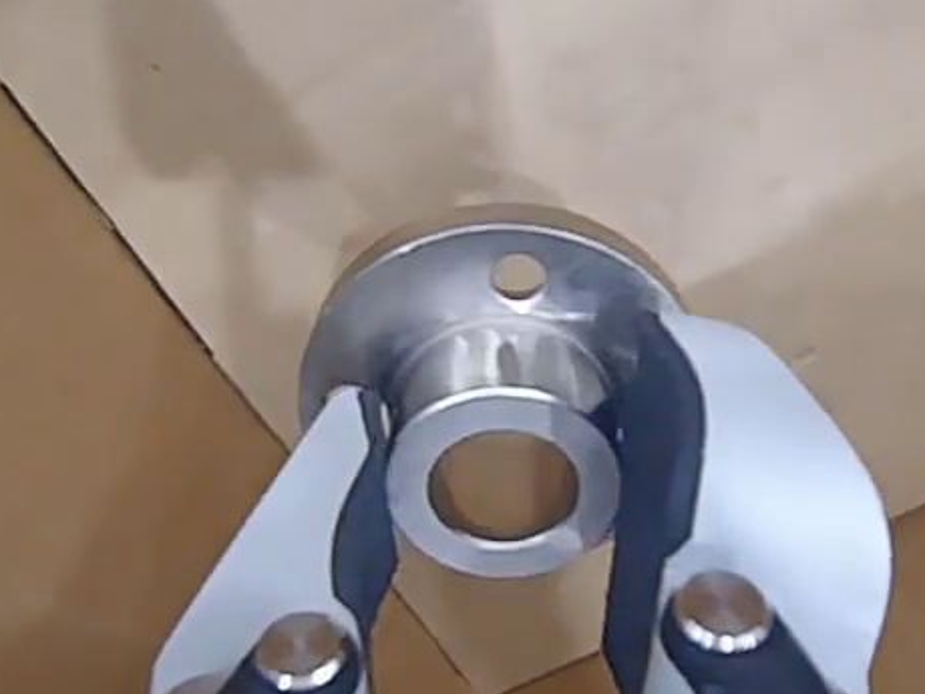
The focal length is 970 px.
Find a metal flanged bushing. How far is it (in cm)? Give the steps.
Location: (491, 330)
Edges: (427, 556), (523, 211)
Size in pixels = sqrt((523 - 427)**2 + (556 - 211)**2) = 358 px
Real size ~ 5.0 cm
Depth = focal length * real size / size in pixels = 970 * 5.0 / 358 = 13.5 cm
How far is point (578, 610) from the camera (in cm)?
23.6
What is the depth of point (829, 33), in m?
0.17
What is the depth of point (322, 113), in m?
0.18
